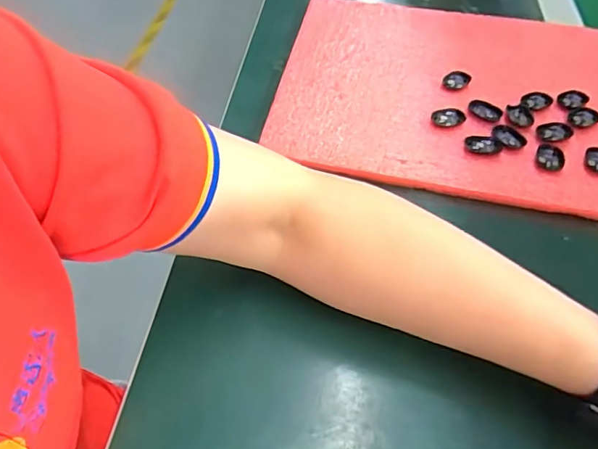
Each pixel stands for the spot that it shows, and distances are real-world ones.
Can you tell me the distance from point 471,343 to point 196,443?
0.513 feet

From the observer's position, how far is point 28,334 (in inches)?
8.16

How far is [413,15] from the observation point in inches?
21.80

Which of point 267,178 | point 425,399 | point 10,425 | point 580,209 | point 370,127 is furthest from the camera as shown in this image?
point 370,127

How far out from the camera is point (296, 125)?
1.426 ft

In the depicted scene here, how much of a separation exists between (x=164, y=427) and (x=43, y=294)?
0.108 m

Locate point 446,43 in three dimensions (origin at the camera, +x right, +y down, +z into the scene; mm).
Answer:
(141, -175, 516)

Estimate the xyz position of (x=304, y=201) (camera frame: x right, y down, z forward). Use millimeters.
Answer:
(2, -12, 266)

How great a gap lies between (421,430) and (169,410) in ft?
0.448

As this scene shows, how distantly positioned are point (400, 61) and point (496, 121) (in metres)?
0.111

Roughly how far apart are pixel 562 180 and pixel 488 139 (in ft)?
0.198

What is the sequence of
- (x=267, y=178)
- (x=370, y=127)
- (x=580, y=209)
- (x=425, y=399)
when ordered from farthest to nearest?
(x=370, y=127), (x=580, y=209), (x=425, y=399), (x=267, y=178)

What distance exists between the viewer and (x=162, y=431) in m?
0.274

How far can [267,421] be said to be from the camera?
0.932 feet

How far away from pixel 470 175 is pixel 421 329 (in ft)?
0.512

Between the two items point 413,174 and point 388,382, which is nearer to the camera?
point 388,382

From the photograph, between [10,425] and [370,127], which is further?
[370,127]

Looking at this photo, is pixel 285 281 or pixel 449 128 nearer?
pixel 285 281

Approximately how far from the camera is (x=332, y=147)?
421 millimetres

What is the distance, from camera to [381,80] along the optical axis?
0.480m

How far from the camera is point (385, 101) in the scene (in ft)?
1.514

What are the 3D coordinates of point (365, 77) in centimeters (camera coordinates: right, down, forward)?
(6.0, -13.4, 48.0)

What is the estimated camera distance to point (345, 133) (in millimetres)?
429
